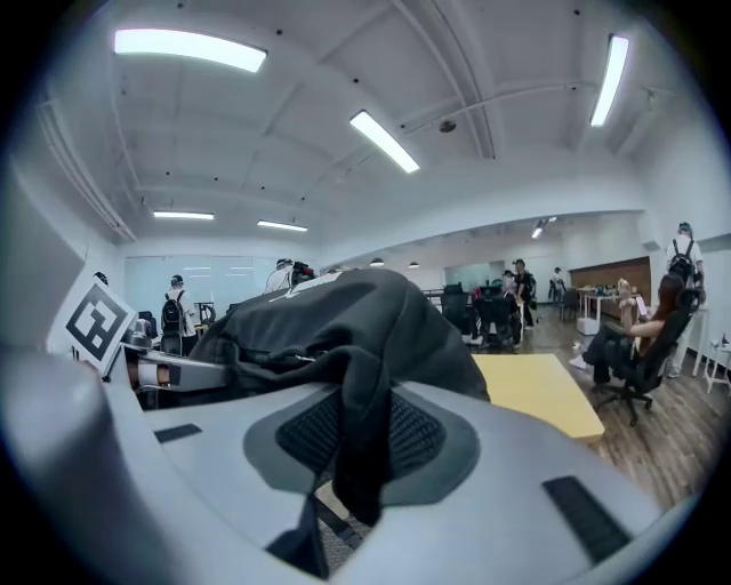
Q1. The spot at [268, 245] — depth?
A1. approx. 14.5ft

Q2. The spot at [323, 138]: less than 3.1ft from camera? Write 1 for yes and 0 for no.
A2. 0

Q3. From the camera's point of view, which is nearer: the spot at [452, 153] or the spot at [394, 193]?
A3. the spot at [452, 153]

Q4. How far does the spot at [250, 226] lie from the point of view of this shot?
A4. approx. 13.2ft

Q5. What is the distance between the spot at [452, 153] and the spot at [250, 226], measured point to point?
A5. approx. 16.8ft

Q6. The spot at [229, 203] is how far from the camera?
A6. approx. 10.9ft

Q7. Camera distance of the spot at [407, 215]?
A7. approx. 11.6ft

